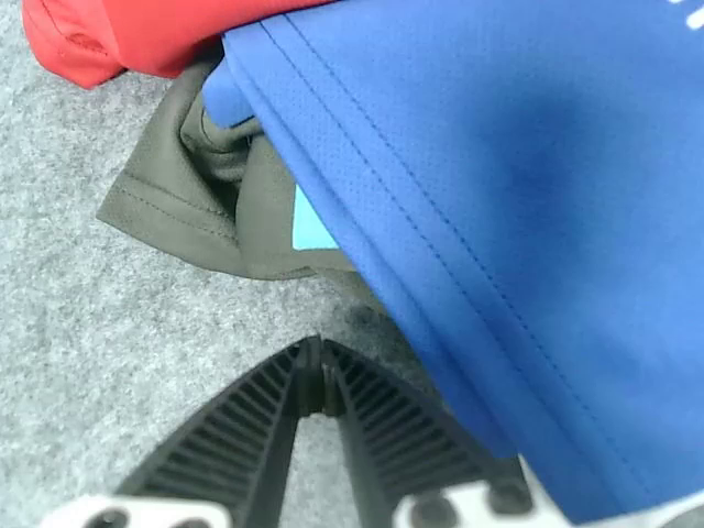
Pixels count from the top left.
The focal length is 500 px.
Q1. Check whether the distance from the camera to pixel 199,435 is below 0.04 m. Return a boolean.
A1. False

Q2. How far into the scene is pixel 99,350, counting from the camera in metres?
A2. 0.172

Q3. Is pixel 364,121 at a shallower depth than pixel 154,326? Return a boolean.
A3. True

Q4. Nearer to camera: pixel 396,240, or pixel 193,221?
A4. pixel 396,240

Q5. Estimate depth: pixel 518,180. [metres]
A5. 0.102

